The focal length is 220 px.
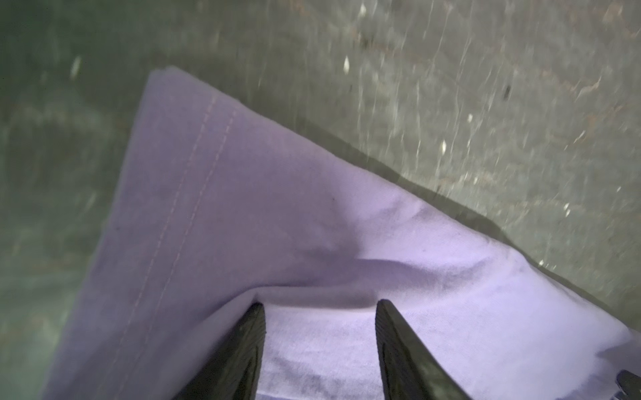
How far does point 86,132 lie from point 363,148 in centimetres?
10.4

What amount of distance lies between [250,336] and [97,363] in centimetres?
5.4

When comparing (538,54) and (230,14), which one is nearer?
(230,14)

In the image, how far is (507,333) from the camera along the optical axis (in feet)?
0.563

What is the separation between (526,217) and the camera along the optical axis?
0.575 feet

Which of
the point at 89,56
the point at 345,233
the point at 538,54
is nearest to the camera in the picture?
the point at 89,56

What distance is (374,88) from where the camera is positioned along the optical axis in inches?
4.33

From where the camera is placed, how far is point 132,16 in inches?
2.86

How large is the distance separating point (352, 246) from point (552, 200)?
19.6cm

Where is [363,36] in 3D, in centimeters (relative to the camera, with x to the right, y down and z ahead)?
(2.0, -6.8, 10.5)

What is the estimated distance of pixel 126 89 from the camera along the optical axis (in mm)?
74

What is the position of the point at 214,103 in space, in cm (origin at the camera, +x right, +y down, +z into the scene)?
(-4.0, -3.1, 8.4)

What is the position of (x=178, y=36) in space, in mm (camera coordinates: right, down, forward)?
(-50, -51, 78)

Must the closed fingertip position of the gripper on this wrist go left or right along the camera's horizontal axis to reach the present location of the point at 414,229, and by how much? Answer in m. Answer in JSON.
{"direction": "right", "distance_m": 0.052}

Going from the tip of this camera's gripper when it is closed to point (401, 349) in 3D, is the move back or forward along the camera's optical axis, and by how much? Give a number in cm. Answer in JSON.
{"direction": "back", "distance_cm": 2.6}

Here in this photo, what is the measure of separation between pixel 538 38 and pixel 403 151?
142mm

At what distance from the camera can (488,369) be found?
0.169 meters

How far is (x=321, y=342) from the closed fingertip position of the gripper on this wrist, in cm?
2.7

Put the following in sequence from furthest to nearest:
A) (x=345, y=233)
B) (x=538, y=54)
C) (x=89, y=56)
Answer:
(x=538, y=54) → (x=345, y=233) → (x=89, y=56)

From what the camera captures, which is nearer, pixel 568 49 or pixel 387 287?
pixel 387 287

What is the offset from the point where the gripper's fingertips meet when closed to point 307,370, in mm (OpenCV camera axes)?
(-6, 33, 18)

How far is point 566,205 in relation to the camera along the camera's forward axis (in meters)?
0.199

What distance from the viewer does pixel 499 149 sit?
0.154 meters

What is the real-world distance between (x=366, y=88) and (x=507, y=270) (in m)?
0.153

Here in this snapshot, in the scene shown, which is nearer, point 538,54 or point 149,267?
point 149,267

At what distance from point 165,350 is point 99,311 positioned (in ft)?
0.087

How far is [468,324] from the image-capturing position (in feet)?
0.499
